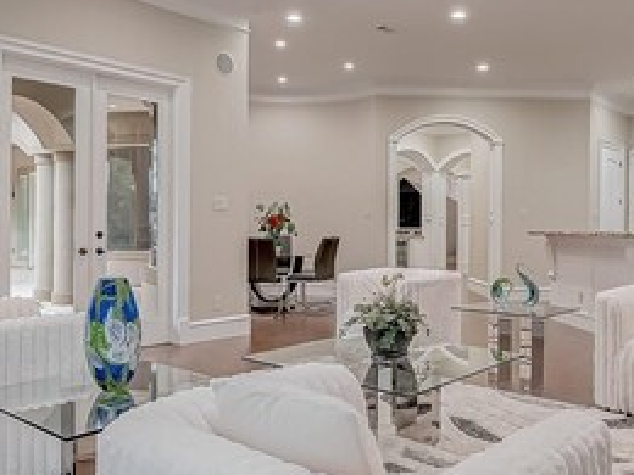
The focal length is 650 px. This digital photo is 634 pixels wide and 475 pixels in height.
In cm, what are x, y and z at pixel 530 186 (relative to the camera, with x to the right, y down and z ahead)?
(305, -73, 907)

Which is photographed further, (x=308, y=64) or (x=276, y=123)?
(x=276, y=123)

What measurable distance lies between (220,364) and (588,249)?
3880mm

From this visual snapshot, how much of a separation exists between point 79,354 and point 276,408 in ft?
6.14

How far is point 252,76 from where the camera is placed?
9.00m

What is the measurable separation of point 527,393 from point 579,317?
3001mm

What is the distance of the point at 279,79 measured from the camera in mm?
9043

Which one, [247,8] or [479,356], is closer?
[479,356]

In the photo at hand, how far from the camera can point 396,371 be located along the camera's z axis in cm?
300

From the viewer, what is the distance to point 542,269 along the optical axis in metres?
9.21

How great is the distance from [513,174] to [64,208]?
6.19 metres

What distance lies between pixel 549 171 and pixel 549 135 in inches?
20.5

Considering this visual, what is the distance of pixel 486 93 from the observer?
29.9 ft

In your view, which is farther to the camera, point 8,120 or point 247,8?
point 247,8

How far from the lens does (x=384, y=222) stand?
917 cm

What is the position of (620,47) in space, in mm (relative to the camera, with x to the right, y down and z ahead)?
(3397, -2123, 7028)

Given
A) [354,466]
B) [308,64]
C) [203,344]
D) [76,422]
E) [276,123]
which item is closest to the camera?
[354,466]

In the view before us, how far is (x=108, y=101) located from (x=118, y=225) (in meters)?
1.02

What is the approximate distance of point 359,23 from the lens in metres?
6.41

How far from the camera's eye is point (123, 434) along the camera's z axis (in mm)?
1333

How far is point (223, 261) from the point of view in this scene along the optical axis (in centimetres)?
616

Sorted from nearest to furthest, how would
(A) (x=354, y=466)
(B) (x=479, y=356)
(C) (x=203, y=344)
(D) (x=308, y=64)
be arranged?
(A) (x=354, y=466) < (B) (x=479, y=356) < (C) (x=203, y=344) < (D) (x=308, y=64)

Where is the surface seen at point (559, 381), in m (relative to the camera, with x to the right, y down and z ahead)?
(1.74, 1.02, 4.59)
